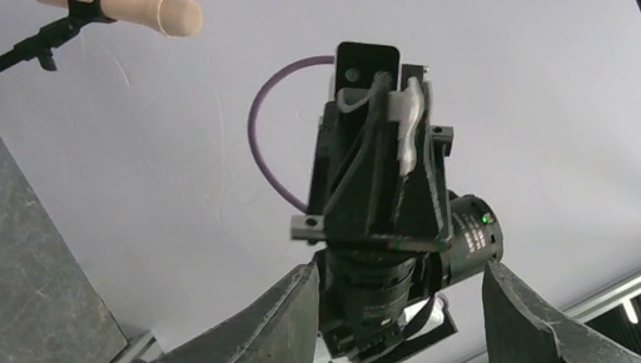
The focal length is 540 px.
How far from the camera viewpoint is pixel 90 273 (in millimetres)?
873

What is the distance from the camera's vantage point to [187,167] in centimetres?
86.3

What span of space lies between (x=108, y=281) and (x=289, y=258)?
0.275 m

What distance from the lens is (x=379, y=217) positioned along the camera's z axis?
0.808ft

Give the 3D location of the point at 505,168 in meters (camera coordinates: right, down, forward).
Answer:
(0.297, -0.022, 0.837)

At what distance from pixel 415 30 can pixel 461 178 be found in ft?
0.788

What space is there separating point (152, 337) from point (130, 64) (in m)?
0.419

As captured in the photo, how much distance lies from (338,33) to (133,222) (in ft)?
1.394

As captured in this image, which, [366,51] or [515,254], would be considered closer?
[366,51]

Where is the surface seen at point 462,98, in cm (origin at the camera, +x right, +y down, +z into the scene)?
(22.4, -13.1, 83.0)

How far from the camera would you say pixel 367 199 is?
9.45 inches

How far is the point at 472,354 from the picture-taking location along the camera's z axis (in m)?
0.875

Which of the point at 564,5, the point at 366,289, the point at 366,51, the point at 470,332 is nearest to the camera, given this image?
the point at 366,289

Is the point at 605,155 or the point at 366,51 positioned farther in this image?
the point at 605,155

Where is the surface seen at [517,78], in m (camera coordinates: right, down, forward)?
(0.311, -0.164, 0.821)

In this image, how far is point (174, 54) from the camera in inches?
33.42

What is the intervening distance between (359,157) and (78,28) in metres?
0.583

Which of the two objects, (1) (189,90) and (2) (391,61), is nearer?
(2) (391,61)

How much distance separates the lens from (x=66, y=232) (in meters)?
0.871

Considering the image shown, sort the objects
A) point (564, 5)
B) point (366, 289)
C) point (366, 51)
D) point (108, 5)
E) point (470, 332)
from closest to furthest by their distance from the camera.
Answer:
point (366, 289) < point (366, 51) < point (108, 5) < point (564, 5) < point (470, 332)

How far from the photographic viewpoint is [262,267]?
2.868 feet

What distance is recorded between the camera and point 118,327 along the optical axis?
82.4cm

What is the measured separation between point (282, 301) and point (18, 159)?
86.6 centimetres
